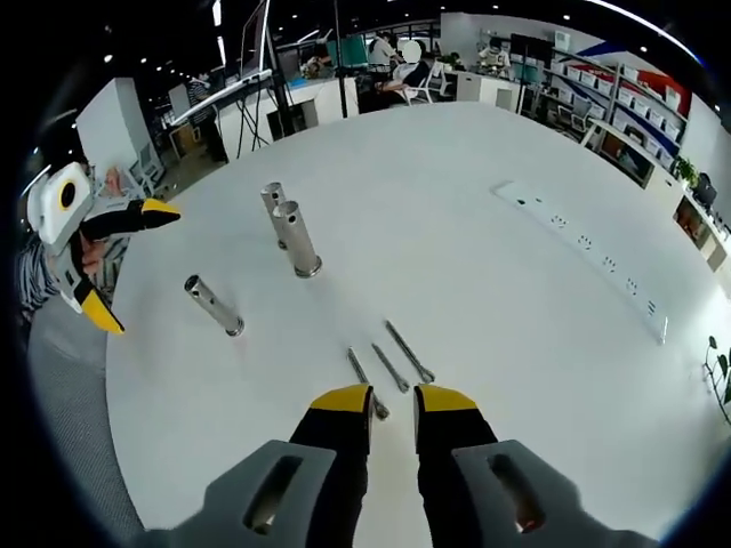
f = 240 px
A straight line from the surface at (560, 389) to the cotter pins at (390, 368) would be 129 millimeters long.
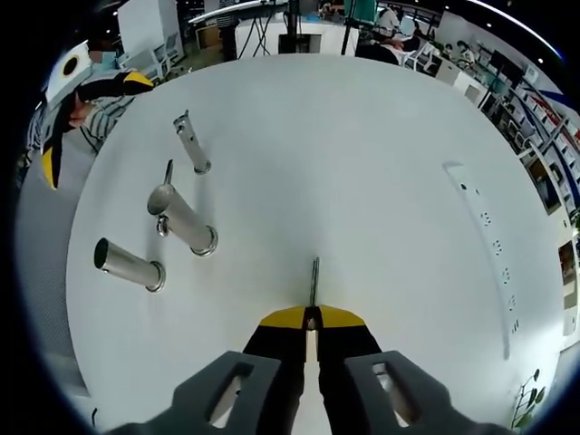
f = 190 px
A straight line from the surface at (459, 255) to the thin cotter pin at (314, 276) would be 153 millimeters long.
